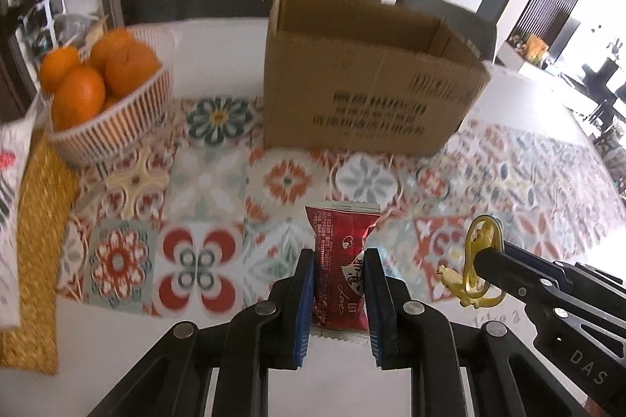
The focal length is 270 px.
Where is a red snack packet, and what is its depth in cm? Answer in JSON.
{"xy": [342, 242], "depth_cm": 11.4}
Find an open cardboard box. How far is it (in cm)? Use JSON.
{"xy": [368, 77], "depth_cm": 23.8}
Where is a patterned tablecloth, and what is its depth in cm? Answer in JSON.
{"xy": [200, 180], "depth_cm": 27.5}
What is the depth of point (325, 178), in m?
0.310
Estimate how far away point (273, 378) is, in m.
0.188
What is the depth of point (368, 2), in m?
0.293
